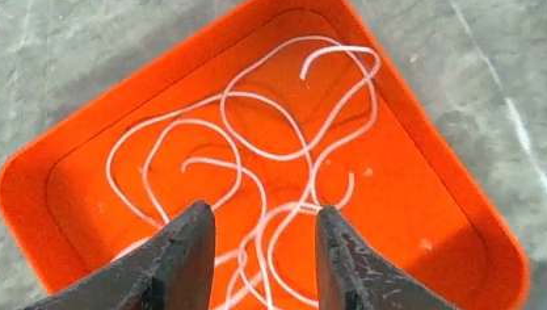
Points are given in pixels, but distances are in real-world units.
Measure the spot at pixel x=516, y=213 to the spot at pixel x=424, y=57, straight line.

Approximately 9.9 cm

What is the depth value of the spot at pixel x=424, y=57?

Approximately 31.3 cm

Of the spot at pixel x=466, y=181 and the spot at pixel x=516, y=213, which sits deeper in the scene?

The spot at pixel x=516, y=213

